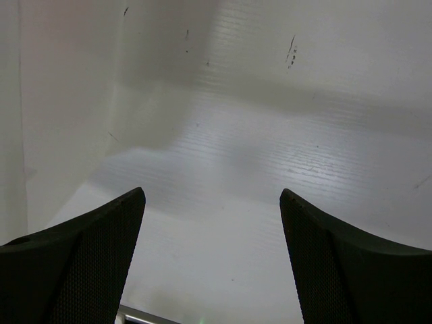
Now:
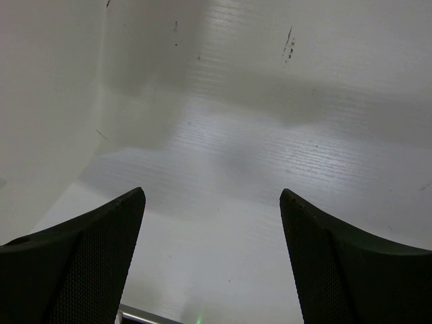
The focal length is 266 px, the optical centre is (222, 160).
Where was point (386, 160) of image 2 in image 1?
[382, 159]
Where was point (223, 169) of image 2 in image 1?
[228, 169]
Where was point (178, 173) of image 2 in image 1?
[185, 172]
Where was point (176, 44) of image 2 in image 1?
[187, 51]
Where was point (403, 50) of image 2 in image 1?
[396, 58]
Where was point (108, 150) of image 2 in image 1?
[118, 150]
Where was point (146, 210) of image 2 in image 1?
[150, 210]
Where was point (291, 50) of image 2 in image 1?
[294, 56]
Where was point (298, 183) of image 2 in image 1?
[300, 182]
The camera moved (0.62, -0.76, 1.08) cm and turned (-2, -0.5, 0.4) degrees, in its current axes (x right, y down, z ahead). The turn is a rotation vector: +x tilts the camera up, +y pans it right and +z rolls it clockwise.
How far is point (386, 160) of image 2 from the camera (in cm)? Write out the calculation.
In image 1: (382, 159)
Lens distortion: small
Corrected for the turn = (382, 159) rotated by (2, 0.5, -0.4) degrees = (385, 149)
Disparity in y = 149 - 160 = -11 px
Pixels from centre = 149 - 160 = -11 px
Depth = (focal length · move down - pixels from centre · move ahead) / disparity = (266 · (-0.76) - (-11) · 1.08) / (-11) = (-202.16 - (-11.88)) / (-11) = -190.28 / (-11) = 17.3 cm
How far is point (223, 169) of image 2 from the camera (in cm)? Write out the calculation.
In image 1: (228, 169)
Lens distortion: small
Corrected for the turn = (228, 169) rotated by (2, 0.5, -0.4) degrees = (230, 160)
Disparity in y = 160 - 169 = -9 px, too small to triangulate
Depth by eye ≈ 20.9 cm
